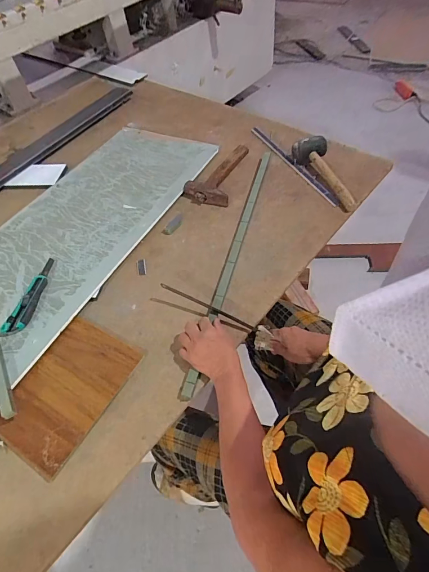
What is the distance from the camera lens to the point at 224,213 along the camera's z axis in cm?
82.8

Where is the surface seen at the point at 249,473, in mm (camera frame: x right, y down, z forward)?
(40, 218, 396)

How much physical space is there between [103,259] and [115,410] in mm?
334

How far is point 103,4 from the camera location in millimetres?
1052

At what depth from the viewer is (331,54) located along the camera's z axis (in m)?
2.366

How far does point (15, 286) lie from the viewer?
722 millimetres

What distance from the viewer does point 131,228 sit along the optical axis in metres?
0.808

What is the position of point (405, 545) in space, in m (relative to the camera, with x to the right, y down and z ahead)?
(0.098, 0.133, 0.174)

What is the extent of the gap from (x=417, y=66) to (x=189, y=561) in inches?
108.25

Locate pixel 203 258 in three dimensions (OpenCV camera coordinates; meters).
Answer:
(-0.025, -0.063, 0.764)

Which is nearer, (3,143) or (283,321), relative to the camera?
(283,321)

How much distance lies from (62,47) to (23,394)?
1481 millimetres

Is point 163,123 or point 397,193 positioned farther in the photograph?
point 397,193

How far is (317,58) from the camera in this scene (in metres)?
2.367

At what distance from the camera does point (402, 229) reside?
1.418 m

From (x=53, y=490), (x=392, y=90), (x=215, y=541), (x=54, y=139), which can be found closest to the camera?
(x=53, y=490)

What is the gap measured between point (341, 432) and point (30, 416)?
53.0cm

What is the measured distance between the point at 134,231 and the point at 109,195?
151 millimetres

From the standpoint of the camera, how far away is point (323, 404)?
30.8 cm

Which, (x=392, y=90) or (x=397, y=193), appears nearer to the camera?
(x=397, y=193)

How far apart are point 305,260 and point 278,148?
0.381m

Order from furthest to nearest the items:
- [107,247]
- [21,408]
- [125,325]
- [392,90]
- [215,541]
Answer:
[392,90], [215,541], [107,247], [125,325], [21,408]

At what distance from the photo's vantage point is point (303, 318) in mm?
686
